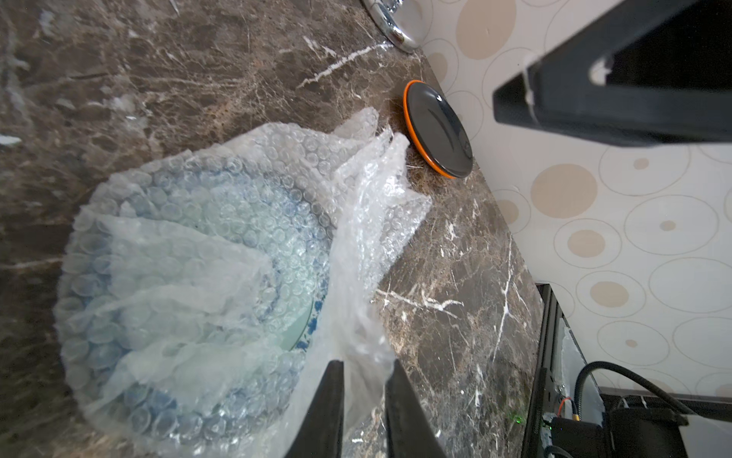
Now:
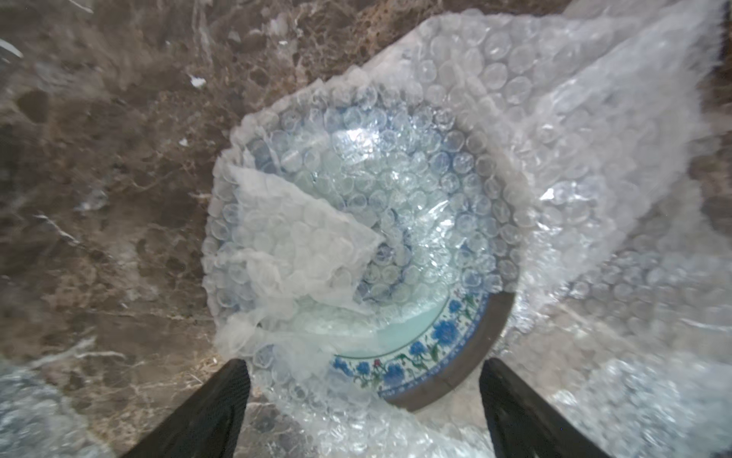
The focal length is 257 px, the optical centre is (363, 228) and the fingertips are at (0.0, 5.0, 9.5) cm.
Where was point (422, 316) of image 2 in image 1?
[299, 320]
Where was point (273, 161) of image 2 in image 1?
[152, 212]
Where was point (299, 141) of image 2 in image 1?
[176, 196]
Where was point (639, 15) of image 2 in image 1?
[364, 140]
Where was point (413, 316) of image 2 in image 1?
[292, 323]
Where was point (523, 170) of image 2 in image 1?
[338, 205]
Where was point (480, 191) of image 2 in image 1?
[317, 224]
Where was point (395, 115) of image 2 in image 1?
[256, 178]
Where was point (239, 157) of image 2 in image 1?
[116, 209]
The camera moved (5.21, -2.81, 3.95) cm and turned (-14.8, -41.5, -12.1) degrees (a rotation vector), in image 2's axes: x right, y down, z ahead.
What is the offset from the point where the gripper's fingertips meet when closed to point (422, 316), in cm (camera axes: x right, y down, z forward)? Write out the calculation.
In image 1: (299, 320)
Lens distortion: small
Corrected for the turn = (299, 320) rotated by (14.8, 41.5, 12.1) degrees = (483, 257)
Disparity in x = 483 − 422 = 61 px
Pixels from centre = 483 − 363 = 120 px
Depth = (focal length × move right − pixels from centre × move ahead) ÷ disparity = (257 × 5.21 − 120 × 3.95) ÷ 61 = (1338.97 − 474) ÷ 61 = 864.97 ÷ 61 = 14.2 cm
Right of the camera ≈ 3.3 cm
Down from the camera ≈ 4.6 cm
Offset = (right, down, depth) − fingertips = (3.3, 4.6, 14.2) − (0.0, 5.0, 9.5) = (3.3, -0.4, 4.7) cm
If I closed now, would that point be between the fingertips? no
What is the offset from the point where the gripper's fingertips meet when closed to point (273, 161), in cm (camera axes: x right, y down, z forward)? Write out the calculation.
In image 1: (152, 212)
Lens distortion: small
Corrected for the turn = (152, 212) rotated by (14.8, 41.5, 12.1) degrees = (381, 133)
Disparity in x = 381 − 273 = 108 px
Pixels from centre = 381 − 363 = 18 px
Depth = (focal length × move right − pixels from centre × move ahead) ÷ disparity = (257 × 5.21 − 18 × 3.95) ÷ 108 = (1338.97 − 71.1) ÷ 108 = 1267.87 ÷ 108 = 11.7 cm
Right of the camera ≈ -4.1 cm
Down from the camera ≈ -2.9 cm
Offset = (right, down, depth) − fingertips = (-4.1, -2.9, 11.7) − (0.0, 5.0, 9.5) = (-4.1, -7.9, 2.2) cm
If I closed now, would that point be between the fingertips? no
